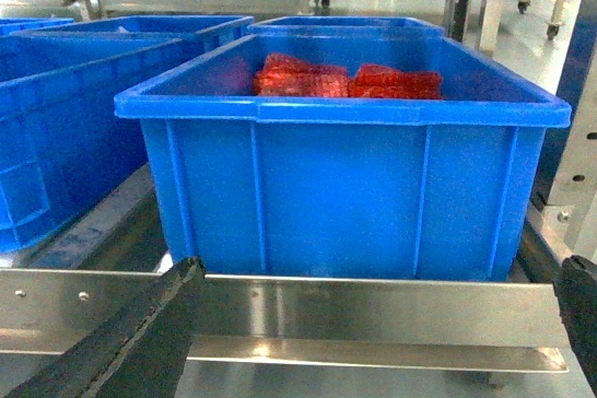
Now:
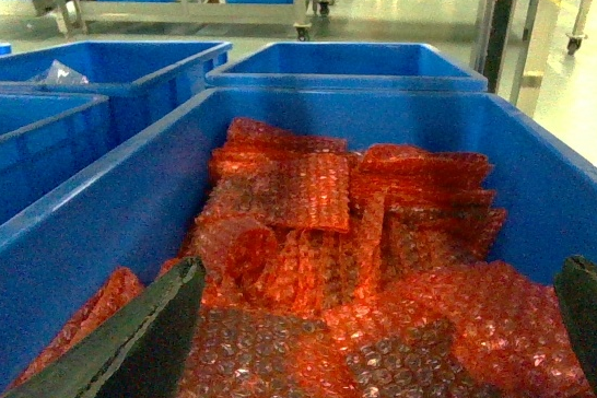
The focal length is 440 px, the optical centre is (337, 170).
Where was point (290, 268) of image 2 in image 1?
hidden
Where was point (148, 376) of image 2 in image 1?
on the gripper
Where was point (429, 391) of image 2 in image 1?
hidden
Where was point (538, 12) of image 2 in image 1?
out of view
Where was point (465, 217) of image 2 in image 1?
hidden
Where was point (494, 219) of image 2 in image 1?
hidden
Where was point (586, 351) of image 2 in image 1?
on the gripper
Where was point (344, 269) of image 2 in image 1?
hidden
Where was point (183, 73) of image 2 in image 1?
[222, 32]
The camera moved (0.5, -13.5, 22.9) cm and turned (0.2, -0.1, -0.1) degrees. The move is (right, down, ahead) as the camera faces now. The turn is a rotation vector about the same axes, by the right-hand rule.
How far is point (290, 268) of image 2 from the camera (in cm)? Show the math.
In image 1: hidden, so can't triangulate
Estimated depth ≈ 32.4 cm
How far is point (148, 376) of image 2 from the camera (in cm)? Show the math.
In image 1: it moves with the camera, so can't triangulate
Estimated depth ≈ 7.6 cm
